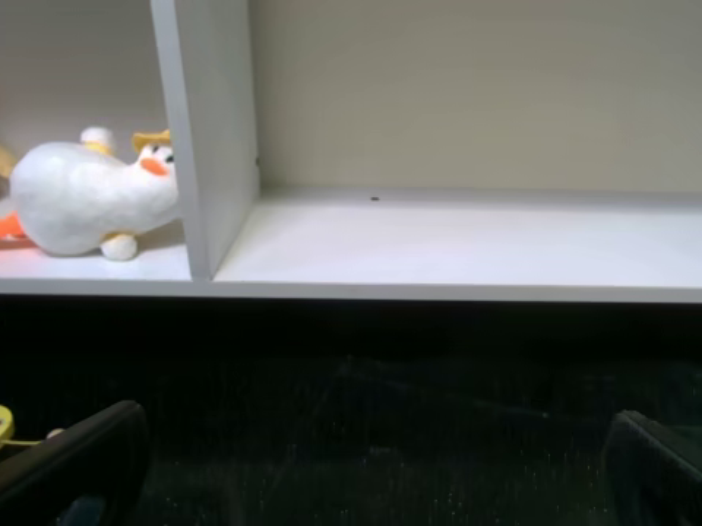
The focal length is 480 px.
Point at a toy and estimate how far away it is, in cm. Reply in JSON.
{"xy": [92, 199], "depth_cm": 32.1}
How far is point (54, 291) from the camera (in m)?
0.318
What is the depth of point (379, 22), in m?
0.419
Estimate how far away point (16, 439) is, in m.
0.315
